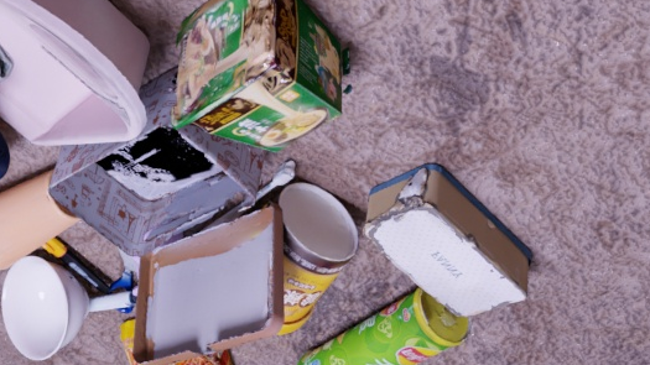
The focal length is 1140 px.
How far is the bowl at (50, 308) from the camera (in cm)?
129.9
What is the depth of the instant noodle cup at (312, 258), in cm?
111.1
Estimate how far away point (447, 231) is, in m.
1.062
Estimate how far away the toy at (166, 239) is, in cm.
121.6
